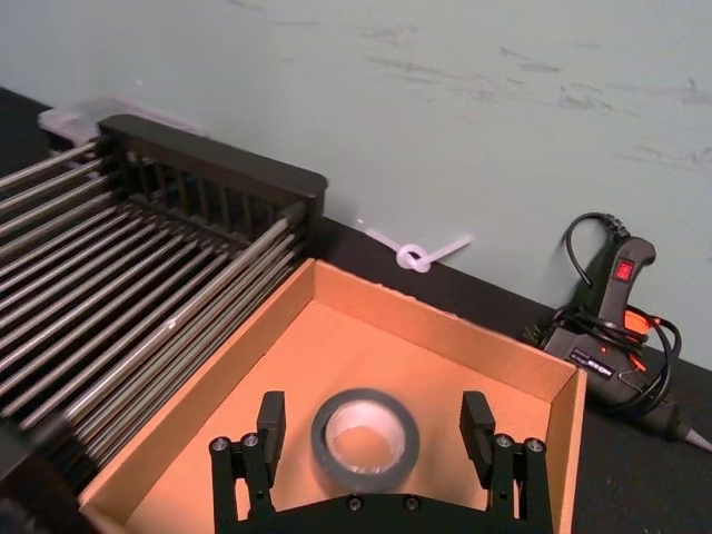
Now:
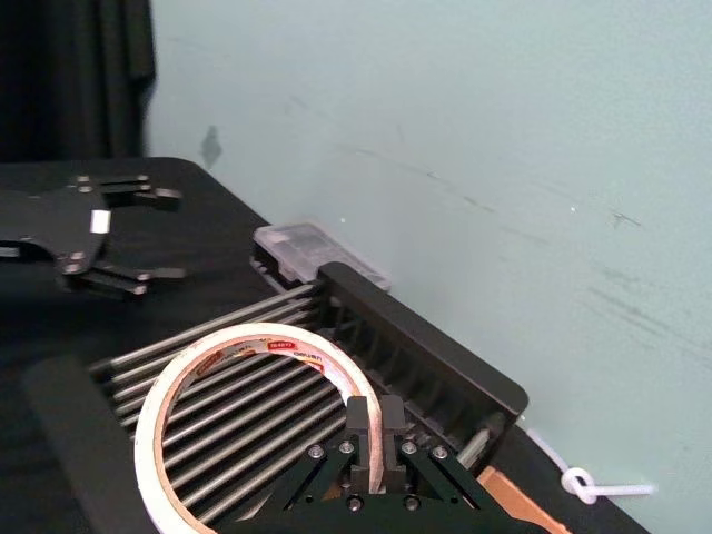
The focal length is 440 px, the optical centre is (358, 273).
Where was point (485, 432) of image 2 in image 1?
[283, 220]
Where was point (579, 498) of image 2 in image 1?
[415, 271]
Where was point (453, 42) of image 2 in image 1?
out of view
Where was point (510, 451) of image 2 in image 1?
[349, 252]
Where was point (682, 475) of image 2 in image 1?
[486, 215]
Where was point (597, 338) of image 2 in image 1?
[389, 110]
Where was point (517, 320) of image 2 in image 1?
[322, 123]
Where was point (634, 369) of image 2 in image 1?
[426, 129]
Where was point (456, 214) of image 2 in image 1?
[231, 25]
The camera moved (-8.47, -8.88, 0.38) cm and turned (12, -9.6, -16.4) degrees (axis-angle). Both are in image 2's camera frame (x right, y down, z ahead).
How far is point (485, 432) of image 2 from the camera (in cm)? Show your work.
In image 1: (283, 220)
Lens distortion: small
Corrected for the turn = (283, 220) rotated by (-12, 9.6, 16.4) degrees = (362, 303)
Shift in y = 303 − 432 = -129 px
Pixels from centre = 303 − 273 = 30 px
Depth = (focal length × move down − pixels from centre × move ahead) ÷ shift = (440 × (-8.88) − 30 × 0.38) ÷ (-129) = (-3907.2 − 11.4) ÷ (-129) = -3918.6 ÷ (-129) = 30.4 cm
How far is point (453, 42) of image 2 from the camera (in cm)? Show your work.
In image 1: out of view, so can't triangulate
Estimated depth ≈ 38.6 cm
